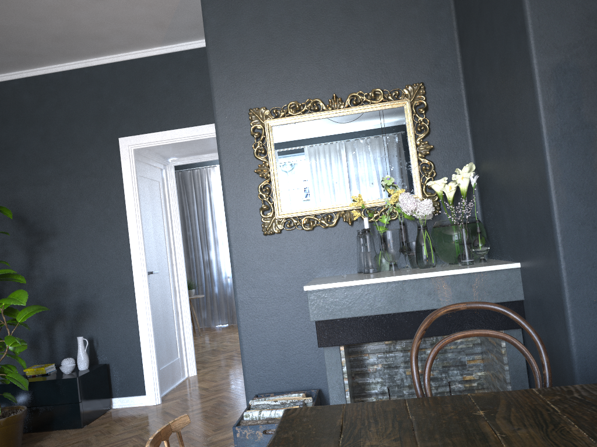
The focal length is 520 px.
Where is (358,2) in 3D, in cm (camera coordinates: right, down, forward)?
(36, -137, 307)

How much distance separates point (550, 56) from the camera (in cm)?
188

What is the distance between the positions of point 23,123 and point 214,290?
4941mm

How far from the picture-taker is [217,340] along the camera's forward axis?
7.40 metres

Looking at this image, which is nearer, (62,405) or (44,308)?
(44,308)

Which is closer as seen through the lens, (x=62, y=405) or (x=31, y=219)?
(x=62, y=405)

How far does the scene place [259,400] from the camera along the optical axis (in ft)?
9.34

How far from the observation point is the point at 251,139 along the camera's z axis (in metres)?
3.14

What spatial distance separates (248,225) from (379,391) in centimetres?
124

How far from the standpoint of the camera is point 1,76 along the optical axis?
458 centimetres

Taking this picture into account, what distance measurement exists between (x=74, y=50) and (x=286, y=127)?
2293 mm

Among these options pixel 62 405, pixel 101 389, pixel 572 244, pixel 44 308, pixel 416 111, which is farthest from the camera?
pixel 101 389

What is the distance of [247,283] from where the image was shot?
3.12 metres

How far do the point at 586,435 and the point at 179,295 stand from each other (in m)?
4.60

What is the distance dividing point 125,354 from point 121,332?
0.19m

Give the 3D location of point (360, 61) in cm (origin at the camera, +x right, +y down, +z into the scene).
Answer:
(37, -101, 306)

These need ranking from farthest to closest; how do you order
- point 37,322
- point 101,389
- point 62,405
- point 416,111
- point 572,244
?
point 37,322
point 101,389
point 62,405
point 416,111
point 572,244

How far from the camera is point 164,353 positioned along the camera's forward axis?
4.77 m

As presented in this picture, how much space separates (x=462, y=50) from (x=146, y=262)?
117 inches

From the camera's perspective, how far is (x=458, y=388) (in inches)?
115

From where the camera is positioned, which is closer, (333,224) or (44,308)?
(333,224)

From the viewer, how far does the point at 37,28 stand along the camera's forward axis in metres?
3.82

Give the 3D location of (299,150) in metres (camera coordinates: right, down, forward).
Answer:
(0.01, -0.48, 3.08)
